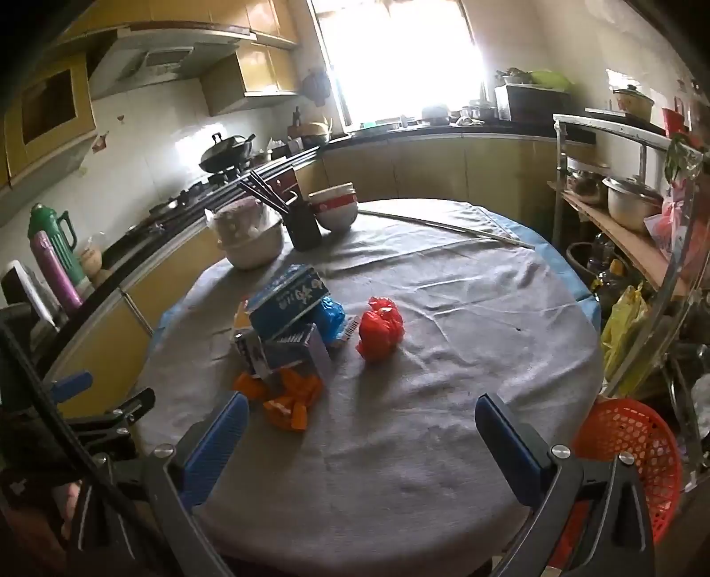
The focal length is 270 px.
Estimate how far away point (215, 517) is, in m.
0.199
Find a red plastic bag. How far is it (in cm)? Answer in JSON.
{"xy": [380, 325], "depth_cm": 30.9}
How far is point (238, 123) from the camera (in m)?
1.443
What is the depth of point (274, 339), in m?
0.282
